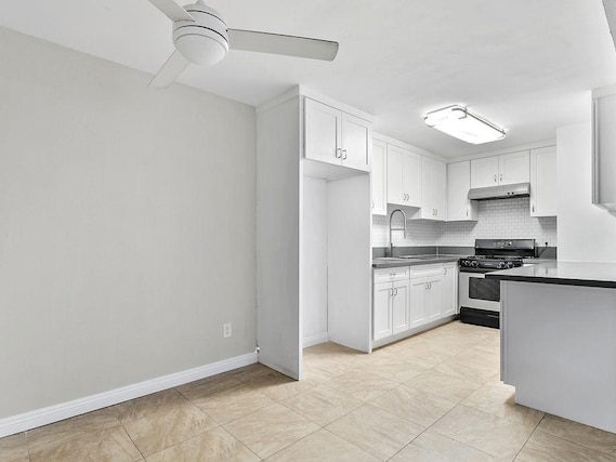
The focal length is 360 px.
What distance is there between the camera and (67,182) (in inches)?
92.9

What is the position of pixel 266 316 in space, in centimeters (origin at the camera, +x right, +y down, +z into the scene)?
(-37, 77, 325)

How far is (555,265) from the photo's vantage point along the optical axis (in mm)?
2821

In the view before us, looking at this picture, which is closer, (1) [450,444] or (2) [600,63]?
(1) [450,444]

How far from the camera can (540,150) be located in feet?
14.7

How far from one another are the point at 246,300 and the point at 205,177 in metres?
1.15

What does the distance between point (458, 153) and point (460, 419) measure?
12.4ft

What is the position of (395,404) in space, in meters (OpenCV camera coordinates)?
(0.60, 1.18, 2.44)

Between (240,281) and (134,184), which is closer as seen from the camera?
(134,184)

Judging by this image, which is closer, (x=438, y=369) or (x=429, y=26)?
(x=429, y=26)

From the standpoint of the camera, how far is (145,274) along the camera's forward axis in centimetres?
269

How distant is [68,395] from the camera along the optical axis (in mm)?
2340

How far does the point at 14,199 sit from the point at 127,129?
0.84m

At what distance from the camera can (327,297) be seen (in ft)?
13.0

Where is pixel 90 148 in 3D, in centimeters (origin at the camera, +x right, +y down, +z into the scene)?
(-147, -56, 245)

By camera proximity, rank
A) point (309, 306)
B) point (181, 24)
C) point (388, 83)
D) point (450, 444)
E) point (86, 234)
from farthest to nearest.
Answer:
point (309, 306)
point (388, 83)
point (86, 234)
point (450, 444)
point (181, 24)

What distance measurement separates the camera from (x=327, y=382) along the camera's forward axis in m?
2.84

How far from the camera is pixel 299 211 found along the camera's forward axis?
2950mm

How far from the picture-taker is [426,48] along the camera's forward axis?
2345 mm

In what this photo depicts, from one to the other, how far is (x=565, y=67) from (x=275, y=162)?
7.56ft

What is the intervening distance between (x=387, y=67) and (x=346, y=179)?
53.0 inches

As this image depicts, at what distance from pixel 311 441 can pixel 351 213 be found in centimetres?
225

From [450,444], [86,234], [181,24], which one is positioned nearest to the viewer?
[181,24]
